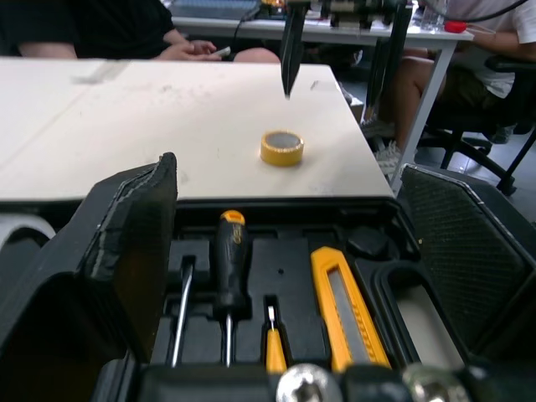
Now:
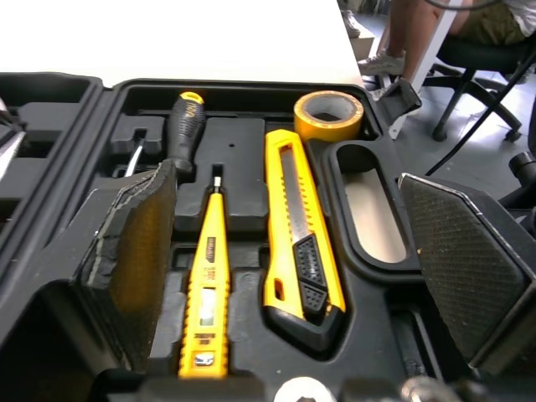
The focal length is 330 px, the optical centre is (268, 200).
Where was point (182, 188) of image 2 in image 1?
[240, 325]
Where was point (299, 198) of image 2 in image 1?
[358, 333]
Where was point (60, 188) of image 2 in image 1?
hidden
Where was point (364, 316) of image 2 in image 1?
out of view
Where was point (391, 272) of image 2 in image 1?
out of view
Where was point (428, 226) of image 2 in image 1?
on the gripper
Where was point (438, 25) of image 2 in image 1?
[425, 95]
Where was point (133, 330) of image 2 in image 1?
on the gripper
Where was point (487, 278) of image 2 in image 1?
on the gripper
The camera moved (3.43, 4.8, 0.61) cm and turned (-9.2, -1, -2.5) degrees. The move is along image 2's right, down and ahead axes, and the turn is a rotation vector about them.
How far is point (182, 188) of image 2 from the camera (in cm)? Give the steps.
In image 1: (240, 325)
Lens distortion: small
With the camera's turn undone = (240, 325) rotated by (9.2, 1, 2.5) degrees = (243, 266)
Parallax in y = 266 - 188 = 78 px
Pixels from centre = 266 - 200 = 66 px
Depth = (focal length × move down - pixels from centre × move ahead) / parallax = (330 × 4.8 - 66 × 0.61) / 78 = (1584 - 40.26) / 78 = 1543.74 / 78 = 19.8 cm
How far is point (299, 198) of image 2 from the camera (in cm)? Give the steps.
In image 1: (358, 333)
Lens distortion: small
With the camera's turn undone = (358, 333) rotated by (9.2, 1, 2.5) degrees = (355, 279)
Parallax in y = 279 - 198 = 81 px
Pixels from centre = 279 - 200 = 79 px
Depth = (focal length × move down - pixels from centre × move ahead) / parallax = (330 × 4.8 - 79 × 0.61) / 81 = (1584 - 48.19) / 81 = 1535.81 / 81 = 19.0 cm
